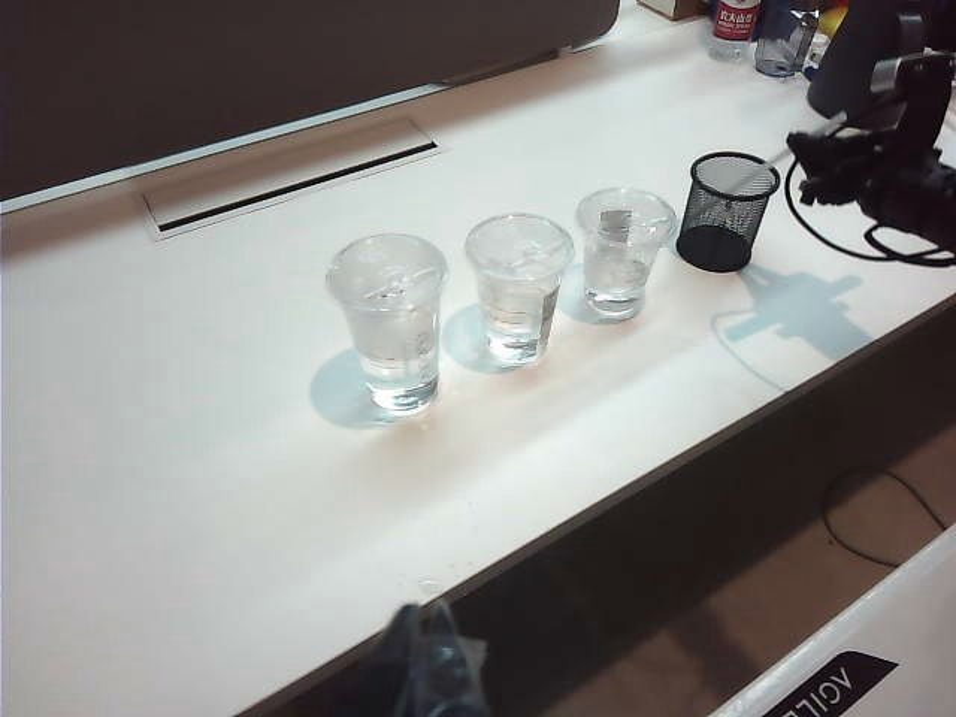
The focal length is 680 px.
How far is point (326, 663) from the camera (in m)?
0.478
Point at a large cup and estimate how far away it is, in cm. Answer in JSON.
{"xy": [386, 277], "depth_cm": 53.9}
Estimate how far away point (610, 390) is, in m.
0.646
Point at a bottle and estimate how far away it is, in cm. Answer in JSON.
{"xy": [725, 44], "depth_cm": 111.2}
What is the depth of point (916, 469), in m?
1.644
